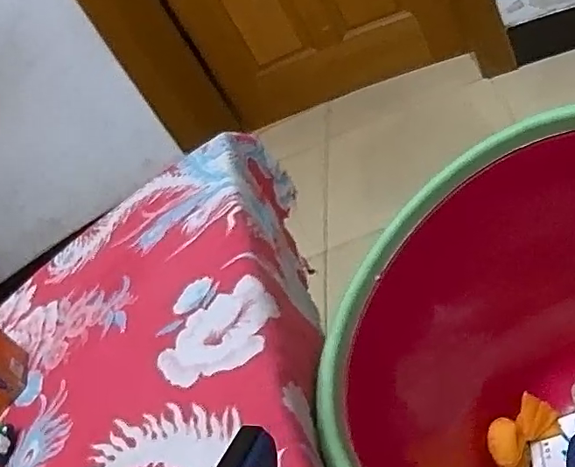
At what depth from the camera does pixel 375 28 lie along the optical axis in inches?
61.63

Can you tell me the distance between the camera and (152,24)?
1515mm

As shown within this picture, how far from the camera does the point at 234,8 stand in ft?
5.223

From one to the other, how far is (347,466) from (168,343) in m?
0.122

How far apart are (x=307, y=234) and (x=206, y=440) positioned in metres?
1.085

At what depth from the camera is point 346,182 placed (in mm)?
1368

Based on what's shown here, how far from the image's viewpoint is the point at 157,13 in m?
1.550

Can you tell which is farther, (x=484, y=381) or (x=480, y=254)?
(x=484, y=381)

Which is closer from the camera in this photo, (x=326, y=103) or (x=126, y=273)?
(x=126, y=273)

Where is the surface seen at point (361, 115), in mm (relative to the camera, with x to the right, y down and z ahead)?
(210, -353, 1576)

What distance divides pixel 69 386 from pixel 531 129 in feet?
1.016

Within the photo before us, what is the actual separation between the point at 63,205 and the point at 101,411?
1.658m

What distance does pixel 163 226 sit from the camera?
1.260ft

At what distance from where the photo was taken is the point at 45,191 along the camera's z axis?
1731 mm

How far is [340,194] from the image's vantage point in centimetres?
134.1

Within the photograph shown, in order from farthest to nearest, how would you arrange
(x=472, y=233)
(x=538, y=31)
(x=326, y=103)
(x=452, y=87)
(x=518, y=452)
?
(x=326, y=103) > (x=452, y=87) > (x=538, y=31) > (x=518, y=452) > (x=472, y=233)

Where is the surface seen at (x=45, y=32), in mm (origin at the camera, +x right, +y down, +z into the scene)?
(-721, -575, 1376)

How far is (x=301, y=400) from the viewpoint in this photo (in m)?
0.219

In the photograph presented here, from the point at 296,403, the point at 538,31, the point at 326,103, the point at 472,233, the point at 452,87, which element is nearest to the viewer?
the point at 296,403

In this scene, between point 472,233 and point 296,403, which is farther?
point 472,233

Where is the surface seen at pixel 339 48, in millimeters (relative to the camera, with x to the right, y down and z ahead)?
(138, -580, 1628)

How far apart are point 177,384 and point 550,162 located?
230 mm

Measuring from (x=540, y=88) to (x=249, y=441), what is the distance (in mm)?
1363
